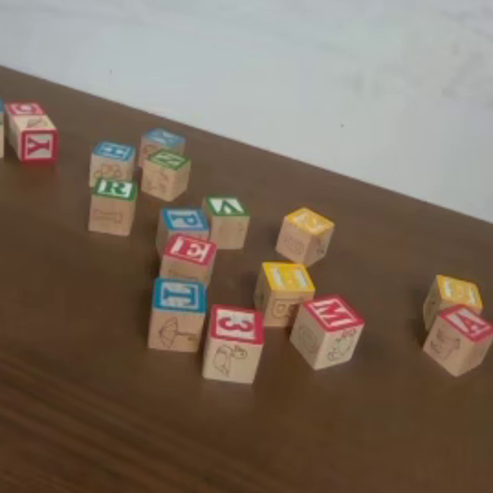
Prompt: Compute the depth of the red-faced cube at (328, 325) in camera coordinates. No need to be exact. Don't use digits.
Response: three hundred fifty-six millimetres

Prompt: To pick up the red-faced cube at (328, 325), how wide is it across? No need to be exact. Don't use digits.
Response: thirty-nine millimetres

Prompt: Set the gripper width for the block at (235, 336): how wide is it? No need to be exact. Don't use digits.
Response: thirty millimetres

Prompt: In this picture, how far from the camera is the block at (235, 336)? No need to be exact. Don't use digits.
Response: three hundred thirty millimetres

